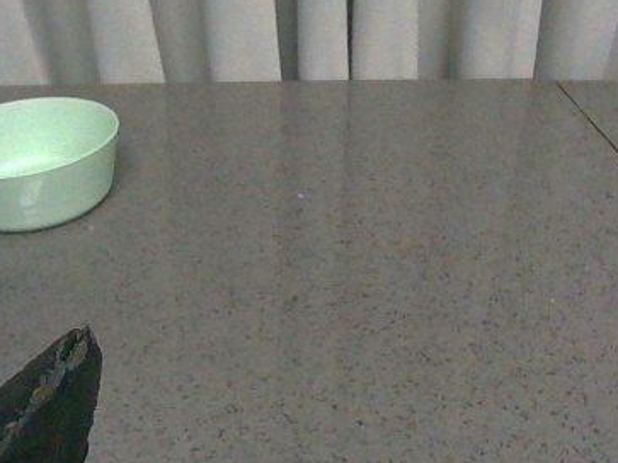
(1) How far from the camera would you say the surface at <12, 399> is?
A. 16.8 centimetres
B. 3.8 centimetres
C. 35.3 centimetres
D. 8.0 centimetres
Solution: D
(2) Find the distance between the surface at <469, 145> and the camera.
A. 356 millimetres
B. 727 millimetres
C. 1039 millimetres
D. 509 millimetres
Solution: D
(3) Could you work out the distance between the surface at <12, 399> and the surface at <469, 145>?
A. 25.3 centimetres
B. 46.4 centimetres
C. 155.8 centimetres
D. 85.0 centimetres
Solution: B
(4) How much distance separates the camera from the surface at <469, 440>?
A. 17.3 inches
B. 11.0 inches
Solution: B
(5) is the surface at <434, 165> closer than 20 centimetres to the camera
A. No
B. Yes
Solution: A
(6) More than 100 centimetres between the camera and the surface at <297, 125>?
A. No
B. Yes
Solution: A
